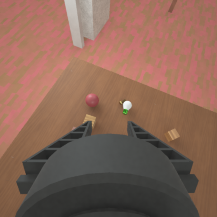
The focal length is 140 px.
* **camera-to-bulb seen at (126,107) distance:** 0.41 meters
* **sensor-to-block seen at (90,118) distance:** 0.39 meters
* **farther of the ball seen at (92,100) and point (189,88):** point (189,88)
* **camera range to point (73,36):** 1.53 meters
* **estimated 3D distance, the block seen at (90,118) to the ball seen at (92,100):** 0.05 meters
